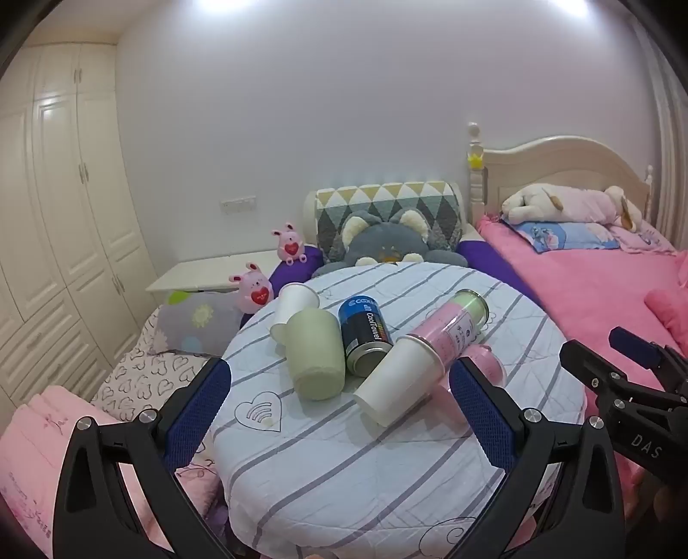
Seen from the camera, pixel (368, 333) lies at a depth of 32.7cm.
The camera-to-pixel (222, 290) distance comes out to 125.2cm.
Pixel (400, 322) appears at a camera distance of 42.7cm.
